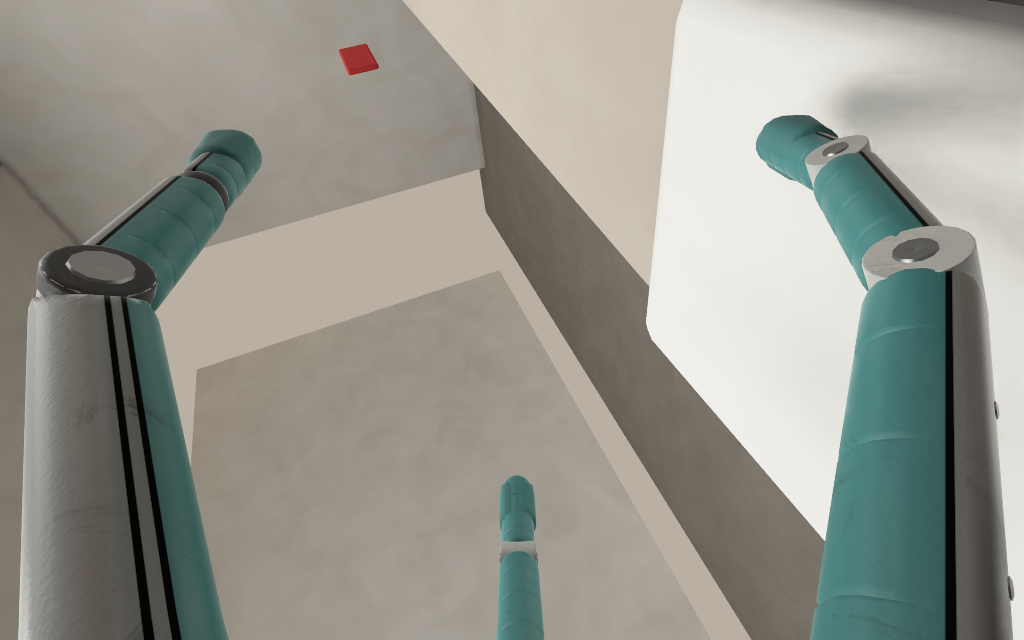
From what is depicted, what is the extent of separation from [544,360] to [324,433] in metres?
1.909

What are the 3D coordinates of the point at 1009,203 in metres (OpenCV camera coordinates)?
(0.124, -0.029, 0.124)

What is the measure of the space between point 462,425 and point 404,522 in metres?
0.831

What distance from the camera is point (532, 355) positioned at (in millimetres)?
4361

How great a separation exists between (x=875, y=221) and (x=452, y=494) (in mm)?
3752

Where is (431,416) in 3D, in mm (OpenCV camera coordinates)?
(-654, 784, 4033)

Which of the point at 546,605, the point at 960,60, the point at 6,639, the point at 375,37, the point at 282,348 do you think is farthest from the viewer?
the point at 282,348

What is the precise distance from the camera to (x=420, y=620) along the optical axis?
306.4cm

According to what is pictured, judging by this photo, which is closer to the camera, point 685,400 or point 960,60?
point 960,60

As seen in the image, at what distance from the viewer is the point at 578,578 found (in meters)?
3.145

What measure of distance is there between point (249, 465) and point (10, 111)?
268.1 centimetres

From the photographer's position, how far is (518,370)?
4.265m

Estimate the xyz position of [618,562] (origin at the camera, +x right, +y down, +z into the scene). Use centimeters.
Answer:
(68.4, 155.7, 318.7)

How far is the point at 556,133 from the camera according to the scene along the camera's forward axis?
1.658 ft

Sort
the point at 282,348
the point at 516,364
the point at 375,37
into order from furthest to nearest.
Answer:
the point at 282,348 → the point at 516,364 → the point at 375,37

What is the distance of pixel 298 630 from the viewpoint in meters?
3.084

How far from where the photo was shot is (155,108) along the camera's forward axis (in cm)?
309.3

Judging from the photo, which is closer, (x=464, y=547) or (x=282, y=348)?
(x=464, y=547)

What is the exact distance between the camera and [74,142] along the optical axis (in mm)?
3059

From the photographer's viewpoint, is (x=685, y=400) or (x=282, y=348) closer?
(x=685, y=400)

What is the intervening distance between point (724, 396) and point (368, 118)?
12.582ft

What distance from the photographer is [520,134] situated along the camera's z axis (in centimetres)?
61.2

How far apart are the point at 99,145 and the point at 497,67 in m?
3.677
